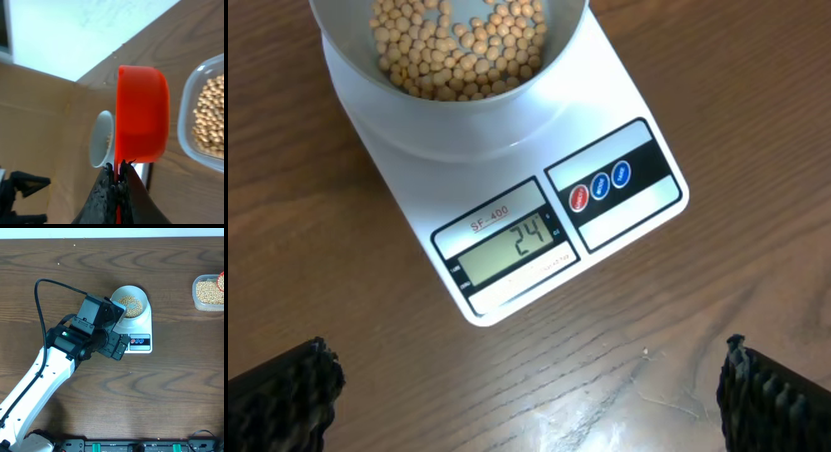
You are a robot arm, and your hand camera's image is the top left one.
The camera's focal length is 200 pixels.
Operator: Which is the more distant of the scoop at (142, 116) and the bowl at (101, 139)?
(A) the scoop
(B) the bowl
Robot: (B)
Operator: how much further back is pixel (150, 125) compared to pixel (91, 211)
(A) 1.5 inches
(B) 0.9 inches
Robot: (A)
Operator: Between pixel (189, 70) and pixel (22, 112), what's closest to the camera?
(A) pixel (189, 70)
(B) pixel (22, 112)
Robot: (A)
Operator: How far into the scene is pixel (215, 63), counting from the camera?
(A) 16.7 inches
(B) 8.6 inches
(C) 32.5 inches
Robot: (B)
